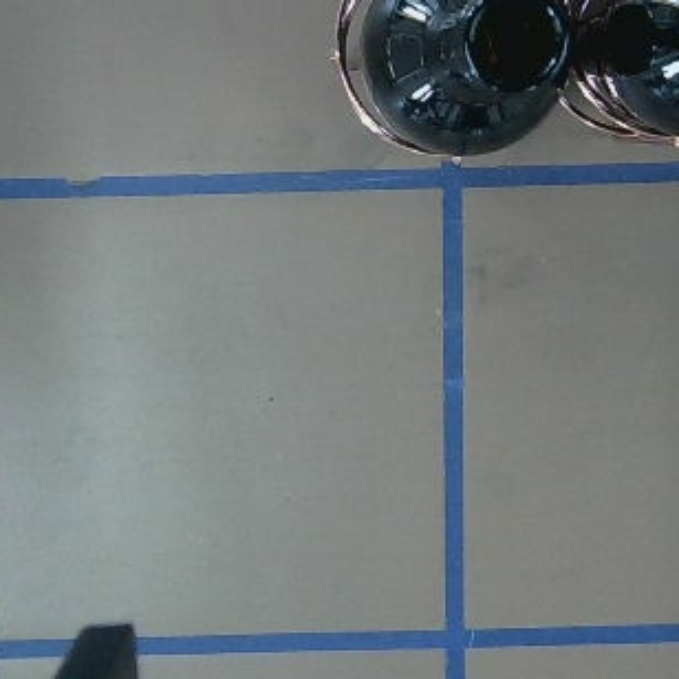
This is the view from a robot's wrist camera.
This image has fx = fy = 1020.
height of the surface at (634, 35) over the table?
0.154 metres.
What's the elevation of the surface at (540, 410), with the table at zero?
0.000 metres.
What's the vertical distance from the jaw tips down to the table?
0.351 metres.
